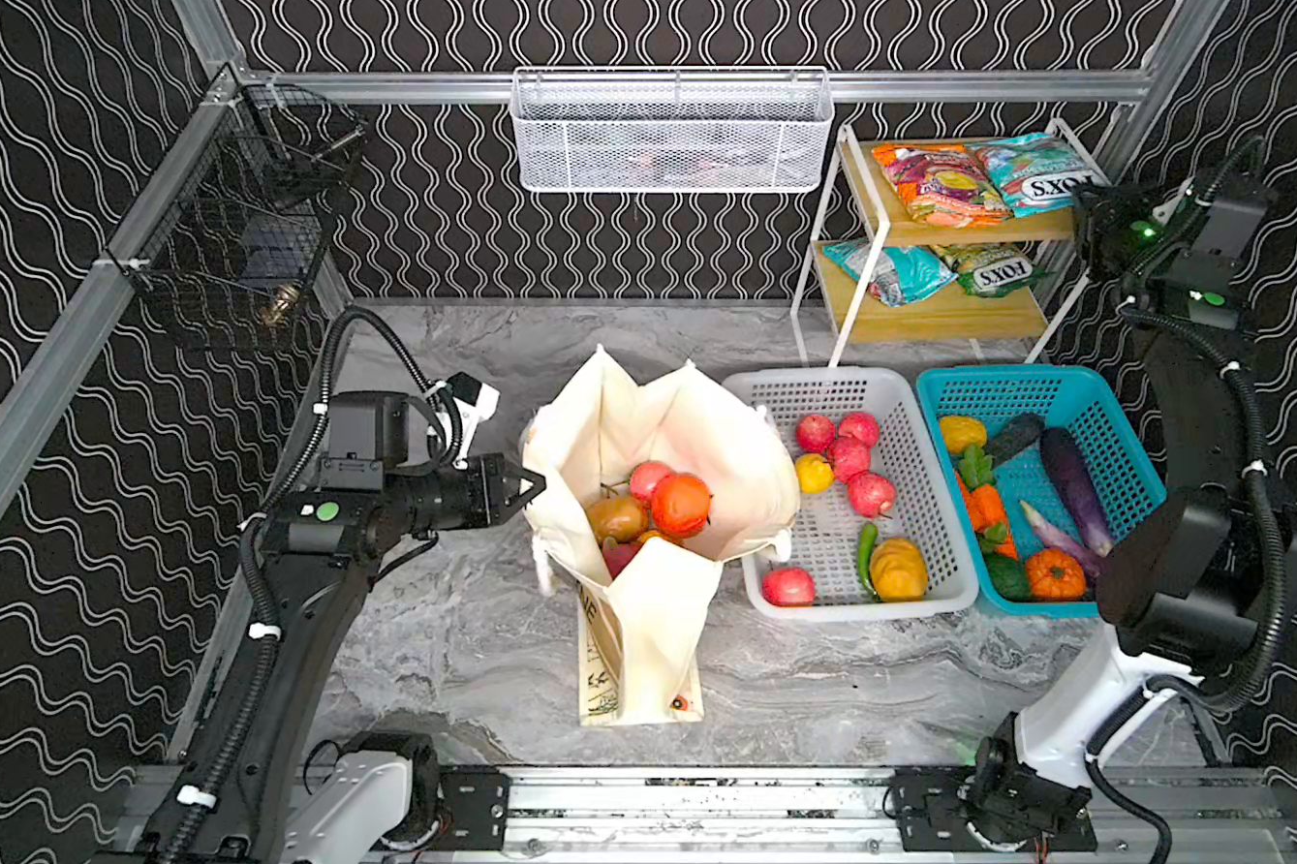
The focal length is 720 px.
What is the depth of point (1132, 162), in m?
1.011
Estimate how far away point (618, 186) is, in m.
0.939
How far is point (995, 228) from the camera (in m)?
0.838
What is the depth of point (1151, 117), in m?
0.965
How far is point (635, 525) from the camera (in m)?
0.857
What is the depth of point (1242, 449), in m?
0.510
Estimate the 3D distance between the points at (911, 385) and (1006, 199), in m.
0.271
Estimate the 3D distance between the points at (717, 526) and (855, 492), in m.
0.198
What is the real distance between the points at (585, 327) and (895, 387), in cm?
49.8
